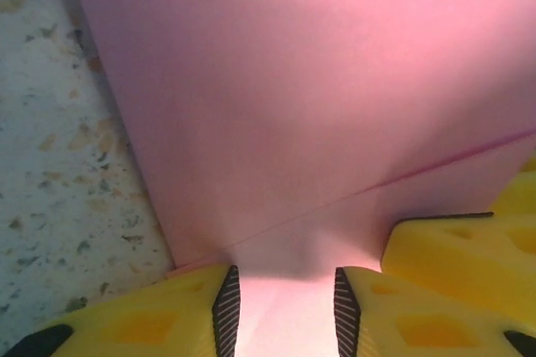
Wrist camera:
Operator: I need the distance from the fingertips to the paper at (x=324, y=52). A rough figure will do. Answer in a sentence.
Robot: The paper is 53 millimetres away.
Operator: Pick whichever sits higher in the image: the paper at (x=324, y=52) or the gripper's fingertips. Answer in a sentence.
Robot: The paper at (x=324, y=52) is higher in the image.
